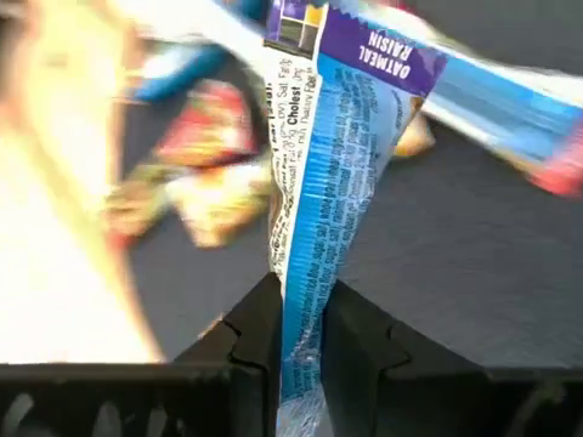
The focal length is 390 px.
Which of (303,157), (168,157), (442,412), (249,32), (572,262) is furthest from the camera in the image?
(168,157)

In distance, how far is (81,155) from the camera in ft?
1.017

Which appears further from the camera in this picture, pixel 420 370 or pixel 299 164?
pixel 299 164

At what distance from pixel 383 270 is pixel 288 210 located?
116 mm

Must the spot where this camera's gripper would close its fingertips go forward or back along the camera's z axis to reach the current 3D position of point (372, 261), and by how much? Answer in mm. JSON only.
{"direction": "forward", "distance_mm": 80}

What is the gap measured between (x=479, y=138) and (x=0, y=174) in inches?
16.85

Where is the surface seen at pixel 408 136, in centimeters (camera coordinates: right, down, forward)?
(5.1, -3.6, 17.5)

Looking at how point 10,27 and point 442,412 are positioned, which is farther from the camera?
point 10,27

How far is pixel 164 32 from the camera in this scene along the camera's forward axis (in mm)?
223

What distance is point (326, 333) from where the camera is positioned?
86 mm

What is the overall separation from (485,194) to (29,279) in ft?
1.210

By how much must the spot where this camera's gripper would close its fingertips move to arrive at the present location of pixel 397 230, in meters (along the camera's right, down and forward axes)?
(0.046, -0.015, 0.075)

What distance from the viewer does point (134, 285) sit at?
269mm

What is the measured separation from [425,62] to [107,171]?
272 millimetres

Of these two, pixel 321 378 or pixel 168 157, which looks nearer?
pixel 321 378

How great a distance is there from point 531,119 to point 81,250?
0.305 meters

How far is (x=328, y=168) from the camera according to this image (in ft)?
0.262

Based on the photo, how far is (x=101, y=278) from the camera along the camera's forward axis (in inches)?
11.41

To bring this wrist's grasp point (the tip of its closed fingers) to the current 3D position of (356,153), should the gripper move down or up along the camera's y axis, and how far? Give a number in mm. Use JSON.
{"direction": "up", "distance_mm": 33}

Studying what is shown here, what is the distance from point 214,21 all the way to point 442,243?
15.6 centimetres

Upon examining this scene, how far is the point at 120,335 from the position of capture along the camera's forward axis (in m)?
0.276

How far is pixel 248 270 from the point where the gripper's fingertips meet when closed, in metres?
0.117

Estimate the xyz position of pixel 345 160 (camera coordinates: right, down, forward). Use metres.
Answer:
(0.011, -0.012, 0.080)

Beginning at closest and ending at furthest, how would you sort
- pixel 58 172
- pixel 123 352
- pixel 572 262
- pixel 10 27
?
pixel 572 262 → pixel 123 352 → pixel 58 172 → pixel 10 27

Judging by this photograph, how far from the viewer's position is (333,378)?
82 millimetres

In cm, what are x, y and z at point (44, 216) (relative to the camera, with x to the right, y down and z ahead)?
(-22.0, -0.2, 33.3)

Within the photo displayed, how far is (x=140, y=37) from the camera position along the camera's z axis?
28.3 centimetres
